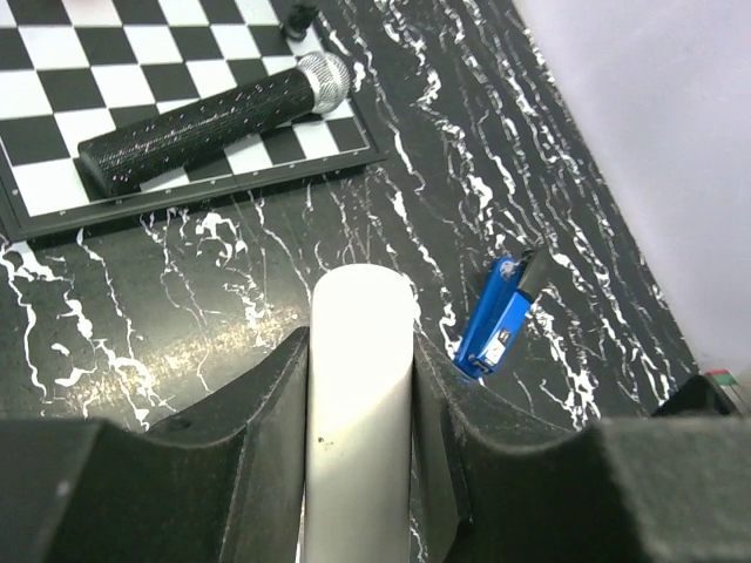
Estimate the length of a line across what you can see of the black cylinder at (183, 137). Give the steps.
Physical size ≈ 22.6 cm
Opposite edges: (86, 176), (348, 73)
Size in pixels = √((348 - 86)² + (176 - 73)²) = 282 px
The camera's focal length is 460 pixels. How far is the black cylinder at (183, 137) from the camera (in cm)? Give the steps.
Distance = focal length × physical size / size in pixels = 460 × 22.6 / 282 = 36.9 cm
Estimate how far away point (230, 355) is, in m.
0.353
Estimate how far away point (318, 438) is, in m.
0.120
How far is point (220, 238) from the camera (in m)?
0.376
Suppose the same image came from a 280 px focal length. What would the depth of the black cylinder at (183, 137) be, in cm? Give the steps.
Distance = focal length × physical size / size in pixels = 280 × 22.6 / 282 = 22.4 cm
